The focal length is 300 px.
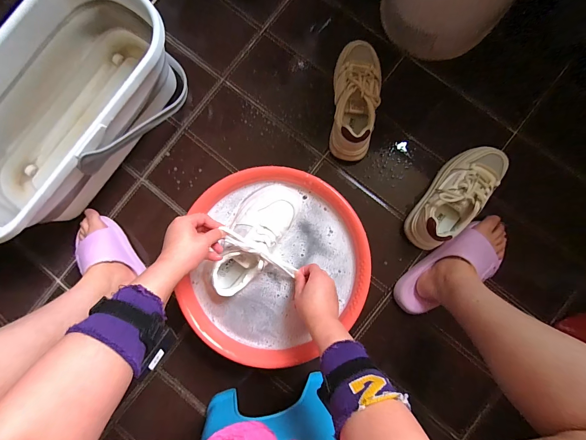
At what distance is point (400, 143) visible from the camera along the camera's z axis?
670 mm

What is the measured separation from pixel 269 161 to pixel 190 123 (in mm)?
209

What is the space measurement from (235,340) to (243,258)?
16.1 centimetres

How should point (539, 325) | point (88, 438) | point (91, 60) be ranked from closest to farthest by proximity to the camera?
point (88, 438) < point (539, 325) < point (91, 60)

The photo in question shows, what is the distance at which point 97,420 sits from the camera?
0.923 ft

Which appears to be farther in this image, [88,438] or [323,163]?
[323,163]

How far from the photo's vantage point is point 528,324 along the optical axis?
0.406 metres

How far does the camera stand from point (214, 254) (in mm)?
499

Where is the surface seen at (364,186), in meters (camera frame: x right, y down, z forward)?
(0.162, -0.077, 0.682)

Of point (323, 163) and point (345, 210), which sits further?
point (323, 163)

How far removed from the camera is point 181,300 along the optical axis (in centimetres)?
56.2

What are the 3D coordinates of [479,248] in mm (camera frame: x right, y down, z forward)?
(365, 56, 584)

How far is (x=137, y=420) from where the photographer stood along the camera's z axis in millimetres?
731

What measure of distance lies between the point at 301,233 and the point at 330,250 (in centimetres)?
6.5

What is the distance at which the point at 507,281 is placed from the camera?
2.615 ft

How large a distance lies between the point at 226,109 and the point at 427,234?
2.191 feet

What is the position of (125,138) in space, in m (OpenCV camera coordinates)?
(-0.330, -0.161, 0.586)

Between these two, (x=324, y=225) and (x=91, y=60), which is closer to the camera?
(x=324, y=225)

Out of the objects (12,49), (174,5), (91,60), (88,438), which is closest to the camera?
(88,438)

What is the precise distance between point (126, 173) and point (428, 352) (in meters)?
0.803

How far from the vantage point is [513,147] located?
79.1 cm

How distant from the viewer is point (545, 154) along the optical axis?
72.4 cm

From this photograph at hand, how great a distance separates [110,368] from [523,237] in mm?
906
